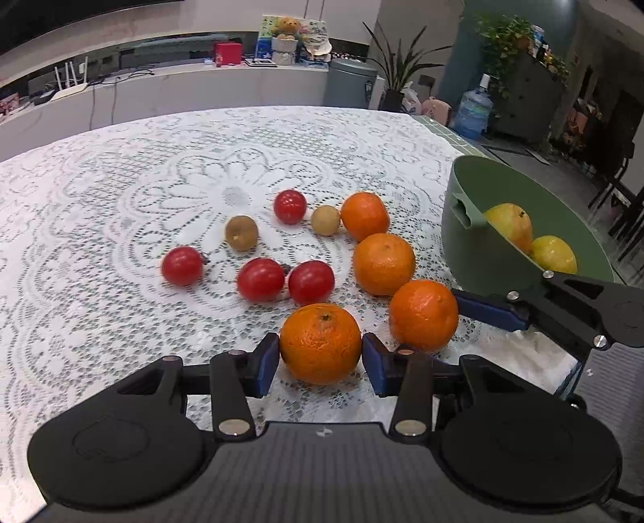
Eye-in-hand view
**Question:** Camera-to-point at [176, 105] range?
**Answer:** 46.7 inches

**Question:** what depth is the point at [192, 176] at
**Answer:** 11.6 inches

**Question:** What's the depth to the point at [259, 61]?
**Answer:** 52.2 inches

